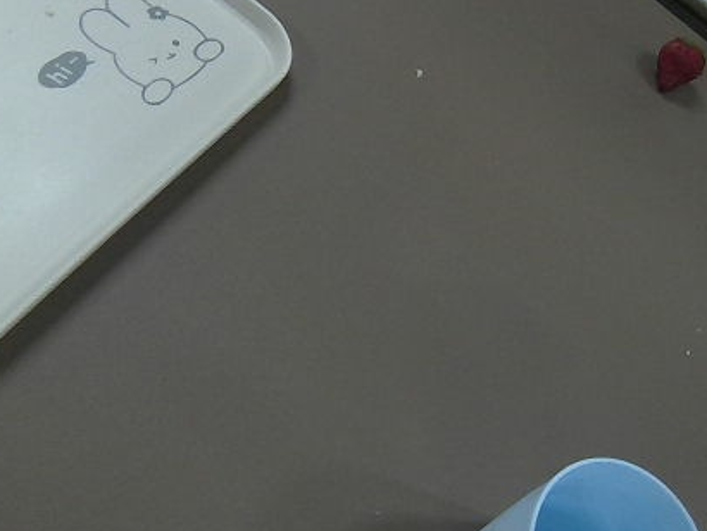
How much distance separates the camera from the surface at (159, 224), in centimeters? I'd estimate 37.7cm.
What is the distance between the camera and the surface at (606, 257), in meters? It's 0.460m away.
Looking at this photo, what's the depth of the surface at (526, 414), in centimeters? Estimated at 39.5cm.
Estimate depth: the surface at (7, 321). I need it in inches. It's about 12.9in away.
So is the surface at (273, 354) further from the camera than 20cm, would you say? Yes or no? Yes
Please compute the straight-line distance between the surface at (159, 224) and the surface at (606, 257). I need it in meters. Straight line: 0.251m.
